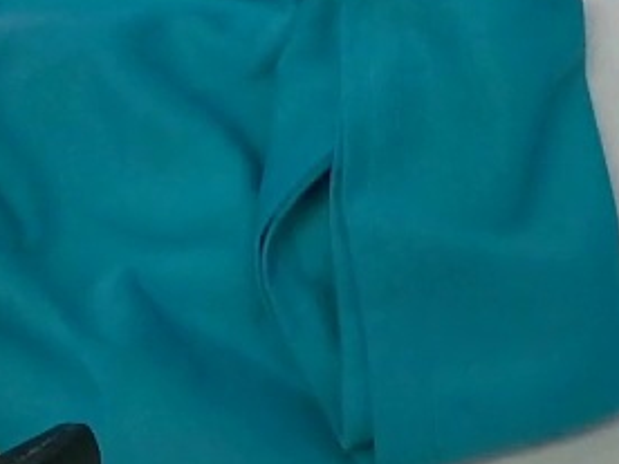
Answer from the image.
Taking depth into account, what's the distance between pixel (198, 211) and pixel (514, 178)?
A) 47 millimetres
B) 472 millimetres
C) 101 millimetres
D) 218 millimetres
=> C
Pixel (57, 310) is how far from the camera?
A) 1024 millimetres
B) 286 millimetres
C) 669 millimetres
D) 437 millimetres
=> B
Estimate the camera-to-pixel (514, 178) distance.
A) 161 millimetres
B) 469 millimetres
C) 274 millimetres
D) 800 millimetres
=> C
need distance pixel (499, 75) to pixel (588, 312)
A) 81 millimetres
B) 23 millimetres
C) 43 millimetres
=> A
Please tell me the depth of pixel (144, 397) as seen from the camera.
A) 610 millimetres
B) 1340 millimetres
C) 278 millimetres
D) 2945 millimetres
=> C
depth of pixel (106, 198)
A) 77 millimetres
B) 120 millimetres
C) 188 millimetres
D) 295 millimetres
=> D
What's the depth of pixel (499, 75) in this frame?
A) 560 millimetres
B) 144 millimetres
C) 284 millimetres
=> C
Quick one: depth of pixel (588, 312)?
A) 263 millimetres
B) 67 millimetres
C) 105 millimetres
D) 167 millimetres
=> A
